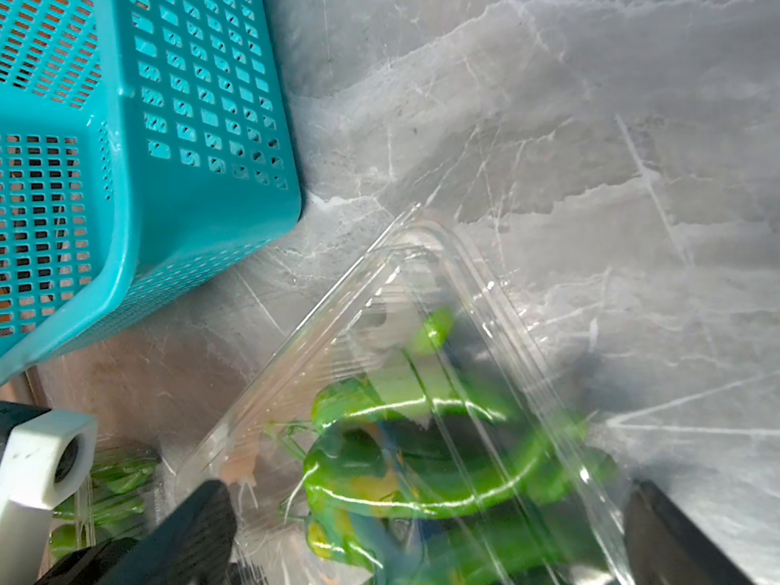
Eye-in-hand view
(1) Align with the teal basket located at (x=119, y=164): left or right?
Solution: left
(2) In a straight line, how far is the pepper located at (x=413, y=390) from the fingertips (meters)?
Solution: 0.107 m
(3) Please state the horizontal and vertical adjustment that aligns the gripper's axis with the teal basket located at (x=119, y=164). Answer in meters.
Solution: left: 0.111 m; up: 0.032 m
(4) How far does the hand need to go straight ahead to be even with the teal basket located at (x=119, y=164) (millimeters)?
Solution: 100 mm
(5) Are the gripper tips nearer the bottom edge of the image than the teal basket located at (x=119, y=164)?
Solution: yes
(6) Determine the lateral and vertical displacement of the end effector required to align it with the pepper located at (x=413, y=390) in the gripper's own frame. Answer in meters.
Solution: left: 0.006 m; down: 0.057 m
